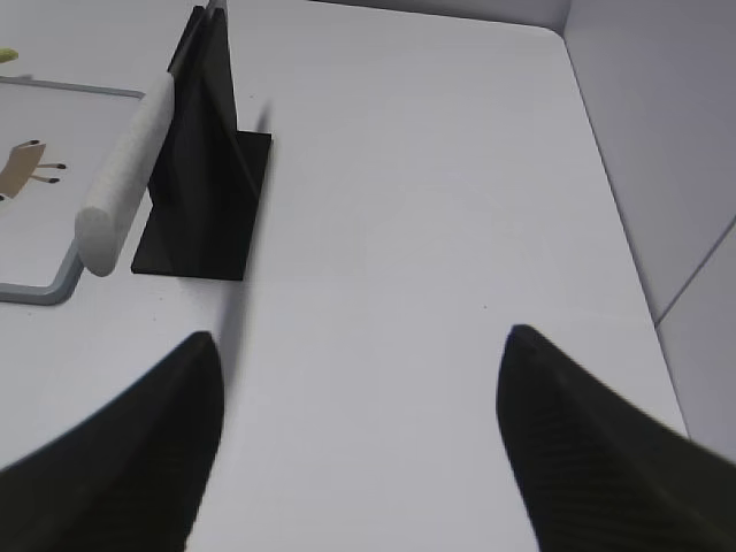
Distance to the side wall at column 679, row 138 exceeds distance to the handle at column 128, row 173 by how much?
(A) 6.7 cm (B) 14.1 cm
(B) 14.1 cm
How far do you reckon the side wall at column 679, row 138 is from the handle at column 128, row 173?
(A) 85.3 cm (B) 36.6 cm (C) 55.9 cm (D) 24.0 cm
(B) 36.6 cm
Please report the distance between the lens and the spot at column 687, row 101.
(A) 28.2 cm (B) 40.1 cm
(B) 40.1 cm
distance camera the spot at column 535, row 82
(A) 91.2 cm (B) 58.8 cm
(B) 58.8 cm
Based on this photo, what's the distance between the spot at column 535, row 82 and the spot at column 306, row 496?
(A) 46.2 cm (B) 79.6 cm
(A) 46.2 cm
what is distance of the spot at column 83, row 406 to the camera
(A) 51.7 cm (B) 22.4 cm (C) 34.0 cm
(C) 34.0 cm
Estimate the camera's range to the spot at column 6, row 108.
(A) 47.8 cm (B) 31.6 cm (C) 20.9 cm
(A) 47.8 cm
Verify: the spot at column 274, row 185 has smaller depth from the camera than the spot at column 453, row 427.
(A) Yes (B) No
(B) No
